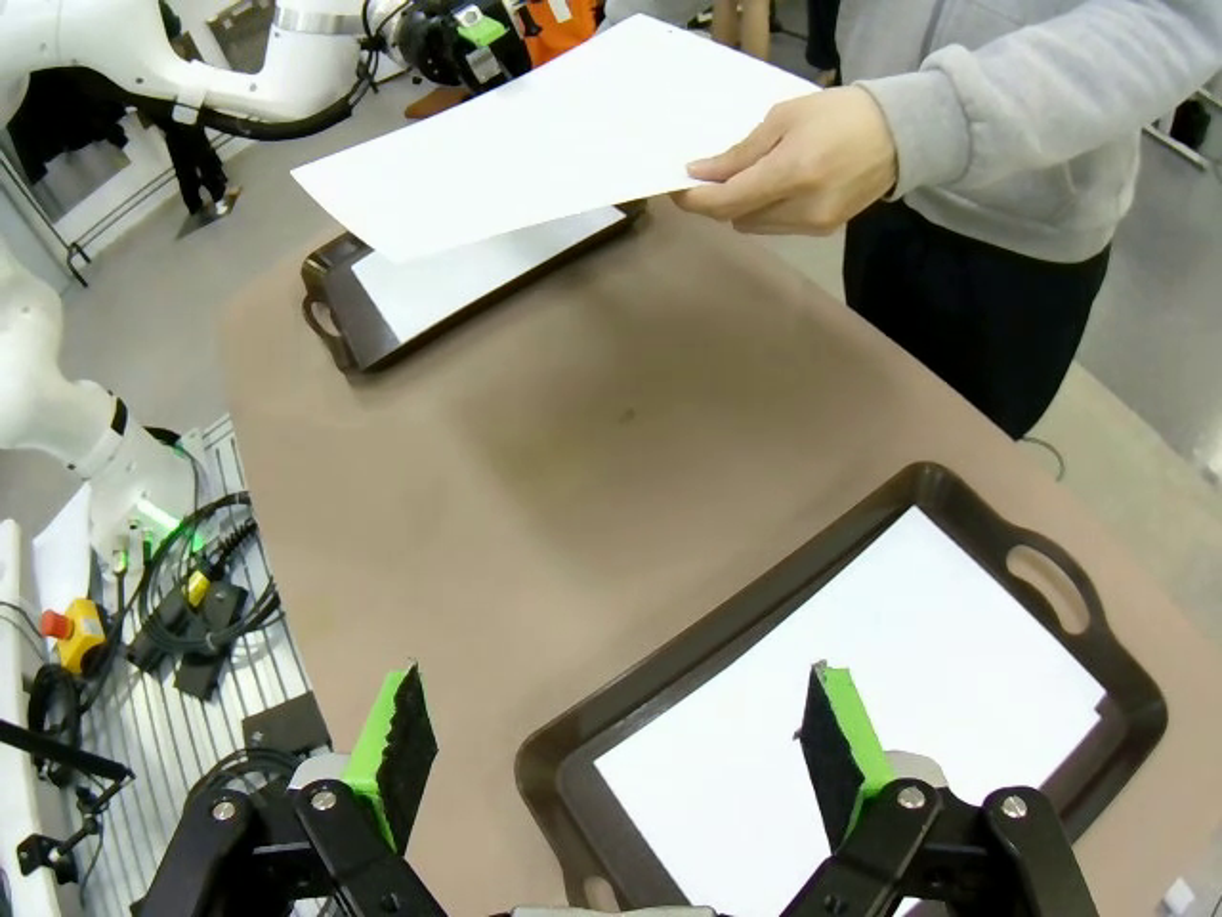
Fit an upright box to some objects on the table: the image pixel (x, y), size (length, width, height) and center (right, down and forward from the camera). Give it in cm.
dark brown tray: [590, 835], [42.9, 29.0, 2.5], [17.2, 18.8, 40.1] cm

